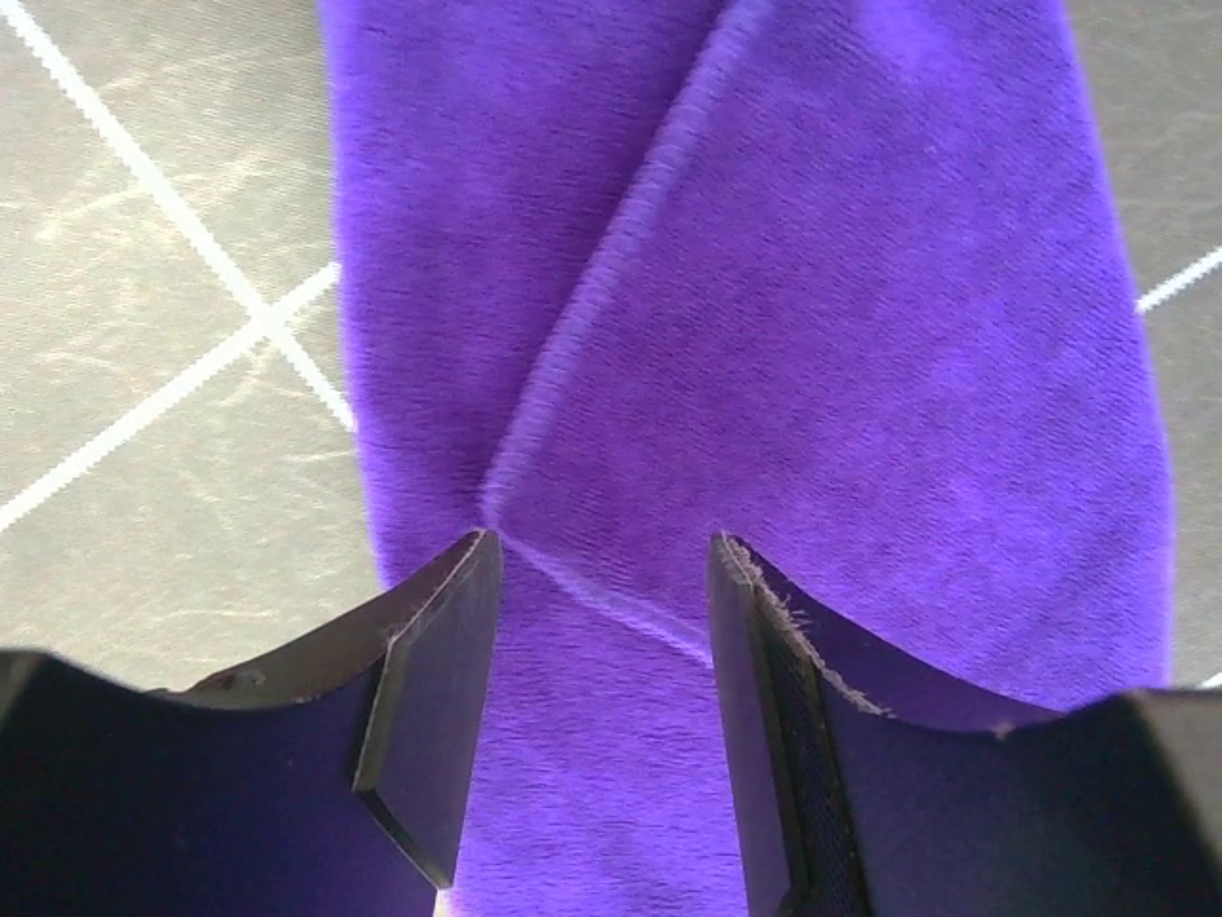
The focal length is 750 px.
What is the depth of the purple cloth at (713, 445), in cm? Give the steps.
Real size: about 17.4 cm
Edge pixels: (363, 469), (1156, 417)
Apparent size = sqrt((1156 - 363)^2 + (469 - 417)^2) = 795 px
Depth = focal length * real size / apparent size = 750 * 17.4 / 795 = 16.4 cm
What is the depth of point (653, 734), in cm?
18.8
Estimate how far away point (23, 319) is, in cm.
14.9
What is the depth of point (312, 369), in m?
0.156
